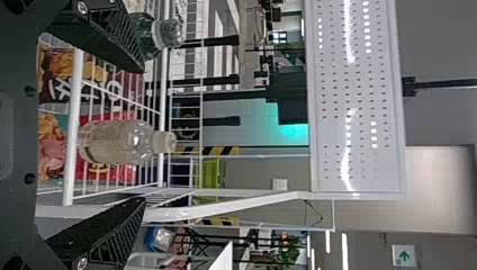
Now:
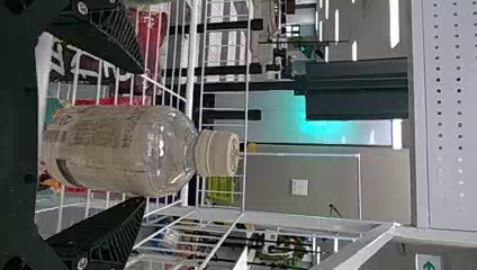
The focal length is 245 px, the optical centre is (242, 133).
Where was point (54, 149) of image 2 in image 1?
[83, 142]
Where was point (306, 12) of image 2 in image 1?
[292, 20]
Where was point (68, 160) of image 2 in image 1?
[90, 147]
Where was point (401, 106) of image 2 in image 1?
hidden
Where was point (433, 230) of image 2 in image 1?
[321, 192]
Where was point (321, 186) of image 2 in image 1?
[299, 183]
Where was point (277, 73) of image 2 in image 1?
[265, 79]
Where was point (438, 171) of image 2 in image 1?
[323, 154]
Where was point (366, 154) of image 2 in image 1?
hidden
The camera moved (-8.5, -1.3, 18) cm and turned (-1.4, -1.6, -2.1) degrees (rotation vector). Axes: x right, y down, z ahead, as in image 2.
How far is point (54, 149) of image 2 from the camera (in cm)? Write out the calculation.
In image 1: (83, 142)
Lens distortion: small
Corrected for the turn = (83, 142) rotated by (1.4, 1.6, 2.1) degrees = (92, 130)
Disparity in x = 92 - 54 = 38 px
Pixels from centre = 92 - 242 = -150 px
Depth = (focal length * move right - pixels from centre * move ahead) / disparity = (245 * (-8.5) - (-150) * 18) / 38 = (-2082.5 - (-2700)) / 38 = 617.5 / 38 = 16.2 cm
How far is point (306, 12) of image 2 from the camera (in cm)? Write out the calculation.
In image 1: (292, 20)
Lens distortion: small
Corrected for the turn = (292, 20) rotated by (1.4, 1.6, 2.1) degrees = (304, 14)
Disparity in x = 304 - 306 = -2 px, too small to triangulate
Depth by eye ~ 876.2 cm
